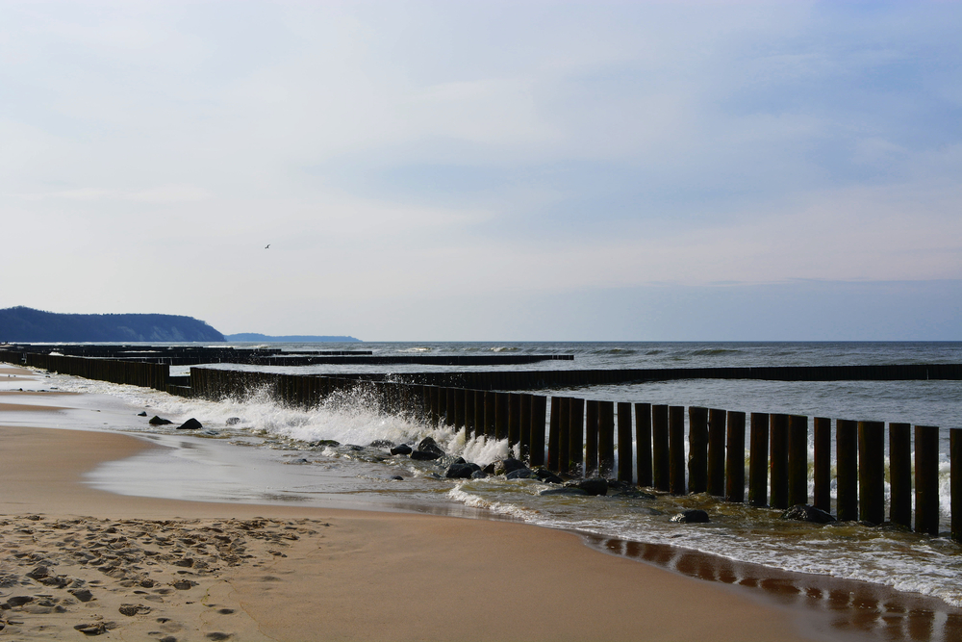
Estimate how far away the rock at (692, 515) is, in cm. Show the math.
Endpoints: (671, 518), (709, 518)
Physical size ~ 38.1 cm
Size in pixels = 709 - 671 = 38 px
Focal length ~ 740 px
Distance from the camera = focal length * physical size / size in pixels = 740 * 38.1 / 38 = 741.9 cm
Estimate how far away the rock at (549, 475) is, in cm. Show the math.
Endpoints: (535, 471), (562, 482)
Physical size ~ 38.7 cm
Size in pixels = sqrt((562 - 535)**2 + (482 - 471)**2) = 29 px
Distance from the camera = focal length * physical size / size in pixels = 740 * 38.7 / 29 = 987.5 cm
